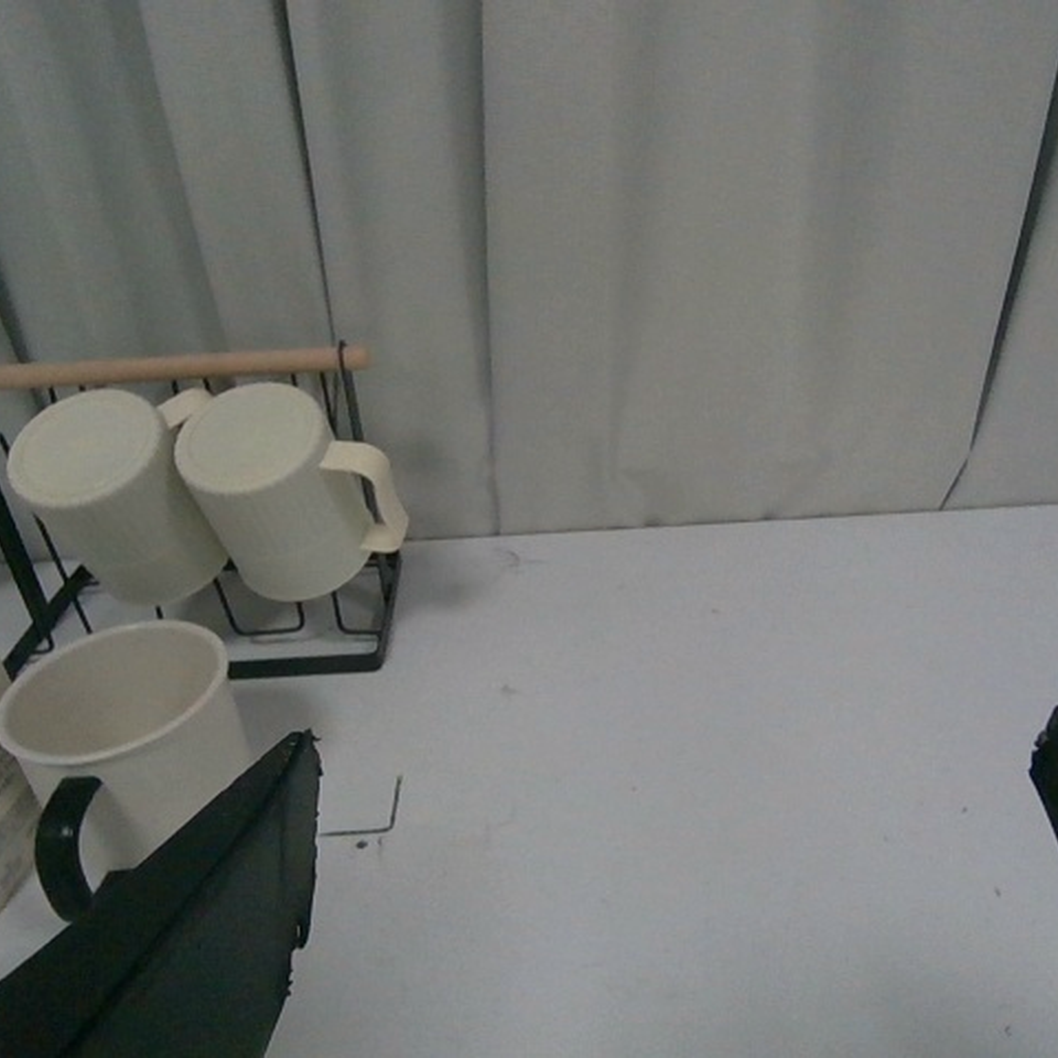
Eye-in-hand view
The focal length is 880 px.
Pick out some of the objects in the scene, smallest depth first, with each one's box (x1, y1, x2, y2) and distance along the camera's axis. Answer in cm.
- white mug: [7, 390, 227, 606], 41.9 cm
- white mug: [174, 384, 408, 602], 43.5 cm

